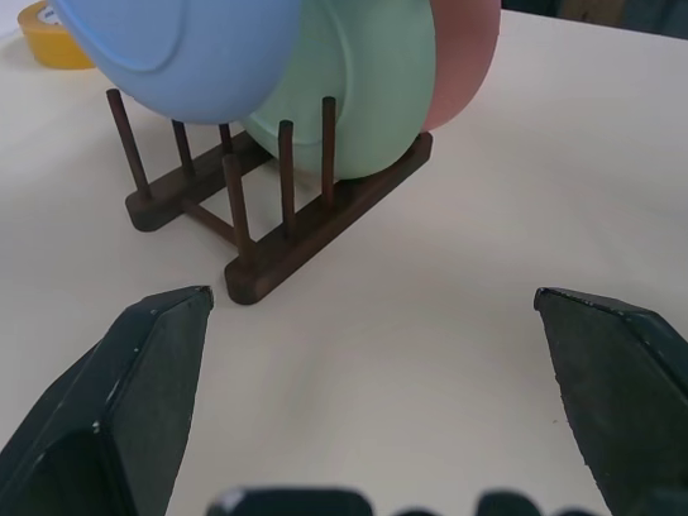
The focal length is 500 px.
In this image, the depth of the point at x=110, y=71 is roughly 23 centimeters.
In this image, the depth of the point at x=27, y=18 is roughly 46 centimeters.
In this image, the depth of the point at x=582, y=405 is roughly 9 centimeters.
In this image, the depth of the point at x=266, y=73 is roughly 19 centimeters.
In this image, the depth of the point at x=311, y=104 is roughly 28 centimeters.
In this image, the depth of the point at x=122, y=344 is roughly 7 centimeters.
